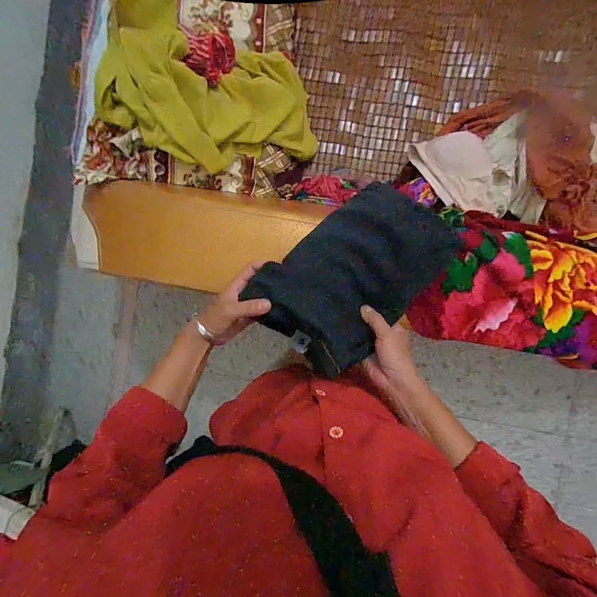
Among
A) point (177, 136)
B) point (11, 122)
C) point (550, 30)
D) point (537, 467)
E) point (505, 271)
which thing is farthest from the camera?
point (537, 467)

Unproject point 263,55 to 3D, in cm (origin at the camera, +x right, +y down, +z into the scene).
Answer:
(-7.4, -51.8, 62.9)

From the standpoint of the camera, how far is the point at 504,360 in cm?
112.8

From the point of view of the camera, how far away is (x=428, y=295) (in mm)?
446

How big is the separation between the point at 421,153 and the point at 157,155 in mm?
542

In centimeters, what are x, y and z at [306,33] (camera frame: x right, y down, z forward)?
(2.0, -66.3, 73.9)

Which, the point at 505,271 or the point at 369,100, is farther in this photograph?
the point at 369,100

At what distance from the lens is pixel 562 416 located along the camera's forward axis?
1135 millimetres

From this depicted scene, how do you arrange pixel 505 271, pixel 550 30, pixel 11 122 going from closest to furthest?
pixel 505 271 < pixel 550 30 < pixel 11 122

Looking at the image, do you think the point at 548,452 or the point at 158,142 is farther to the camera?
the point at 548,452

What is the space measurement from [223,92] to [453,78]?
22.66 inches

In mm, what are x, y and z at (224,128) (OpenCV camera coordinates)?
(-147, -337, 586)

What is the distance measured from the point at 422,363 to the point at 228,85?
3.529 feet

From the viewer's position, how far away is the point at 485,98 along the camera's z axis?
28.58 inches

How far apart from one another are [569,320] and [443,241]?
22.1 cm

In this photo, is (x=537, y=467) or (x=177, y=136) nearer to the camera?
(x=177, y=136)

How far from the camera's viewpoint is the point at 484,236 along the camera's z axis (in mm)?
431

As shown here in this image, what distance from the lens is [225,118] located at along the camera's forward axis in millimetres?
581

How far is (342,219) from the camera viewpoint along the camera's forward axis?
45.9cm

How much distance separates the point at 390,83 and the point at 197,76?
47.3 cm

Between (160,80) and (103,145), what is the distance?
0.174 m

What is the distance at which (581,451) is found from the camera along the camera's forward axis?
1119 millimetres

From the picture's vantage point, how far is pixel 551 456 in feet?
3.773
